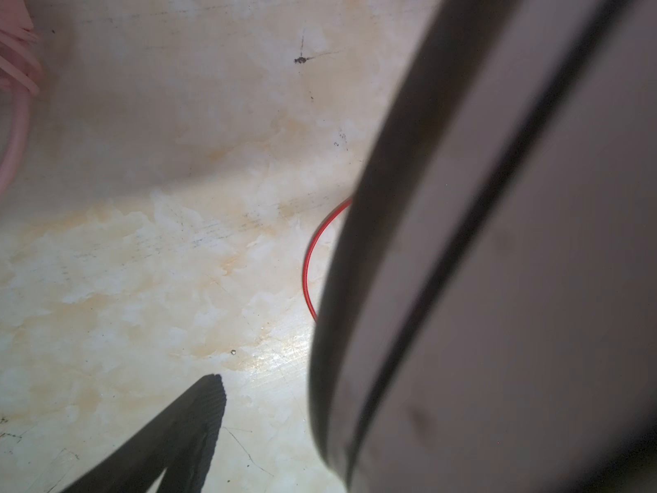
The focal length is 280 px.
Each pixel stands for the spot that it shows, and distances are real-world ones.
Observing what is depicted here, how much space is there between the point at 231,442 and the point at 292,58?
27.6cm

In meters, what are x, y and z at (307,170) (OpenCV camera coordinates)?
(-0.015, -0.054, 0.207)

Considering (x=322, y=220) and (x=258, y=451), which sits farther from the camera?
(x=258, y=451)

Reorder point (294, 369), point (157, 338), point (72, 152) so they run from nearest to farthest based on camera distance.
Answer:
point (72, 152), point (157, 338), point (294, 369)

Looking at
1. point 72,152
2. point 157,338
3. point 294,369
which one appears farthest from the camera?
point 294,369

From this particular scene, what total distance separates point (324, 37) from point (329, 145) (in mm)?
70

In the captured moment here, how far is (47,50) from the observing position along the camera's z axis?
0.551 ft

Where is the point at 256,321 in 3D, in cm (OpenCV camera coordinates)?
(-5.4, 5.3, 21.9)

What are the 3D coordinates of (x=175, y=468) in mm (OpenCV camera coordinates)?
(-42, 57, 82)

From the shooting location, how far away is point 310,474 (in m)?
0.25

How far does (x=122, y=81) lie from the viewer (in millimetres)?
177

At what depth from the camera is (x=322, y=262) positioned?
222 millimetres

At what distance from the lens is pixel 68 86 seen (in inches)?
6.81

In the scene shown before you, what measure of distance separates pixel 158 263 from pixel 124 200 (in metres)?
0.04

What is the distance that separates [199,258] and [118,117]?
0.10 metres

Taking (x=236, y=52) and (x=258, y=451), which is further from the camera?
(x=258, y=451)

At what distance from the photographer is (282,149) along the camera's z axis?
20.2 centimetres

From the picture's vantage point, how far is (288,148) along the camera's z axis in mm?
202

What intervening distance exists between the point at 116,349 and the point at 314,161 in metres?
0.18

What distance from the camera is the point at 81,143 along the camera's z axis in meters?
0.18

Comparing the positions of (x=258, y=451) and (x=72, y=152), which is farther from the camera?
(x=258, y=451)

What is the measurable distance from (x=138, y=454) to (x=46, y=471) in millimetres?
224

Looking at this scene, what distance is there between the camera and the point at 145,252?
0.20 meters
